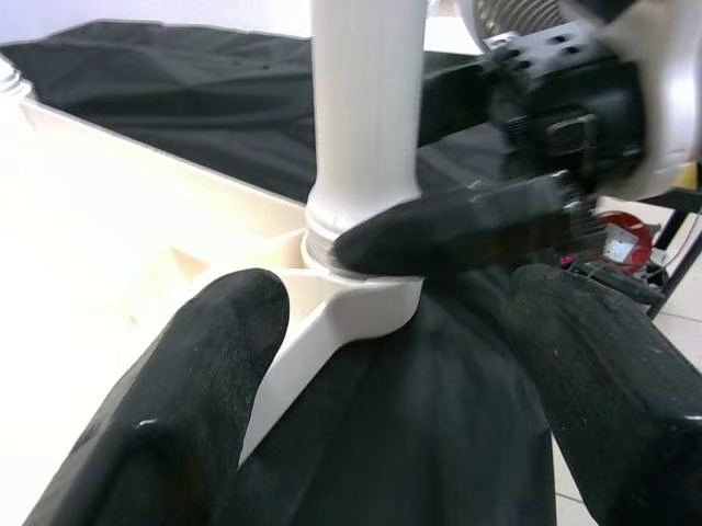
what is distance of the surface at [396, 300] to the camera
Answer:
Depth: 179 mm.
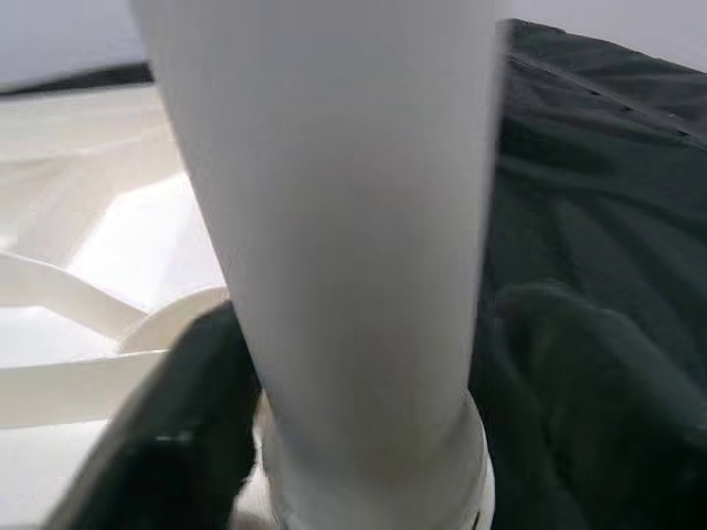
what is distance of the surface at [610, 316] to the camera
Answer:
Depth: 73 mm.
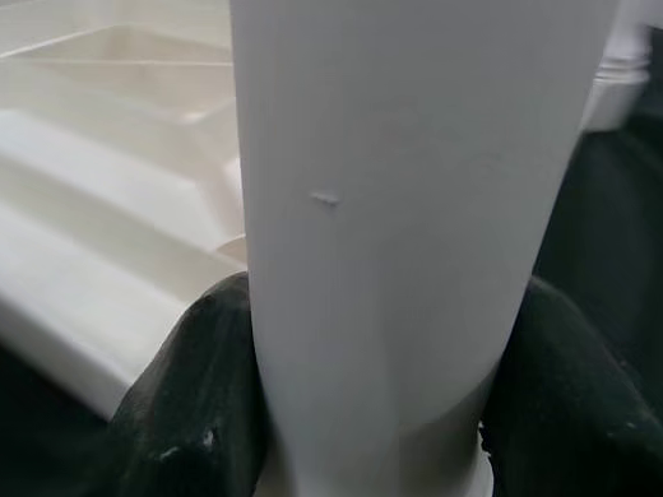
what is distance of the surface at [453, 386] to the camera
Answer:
Depth: 63 mm.
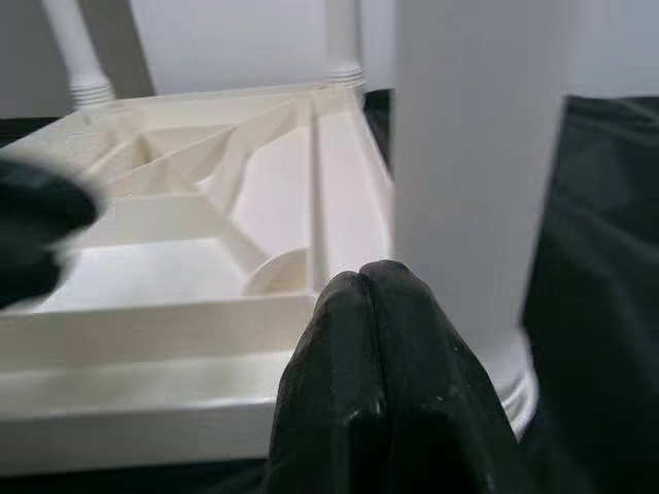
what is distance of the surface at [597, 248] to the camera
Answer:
Depth: 223 mm.
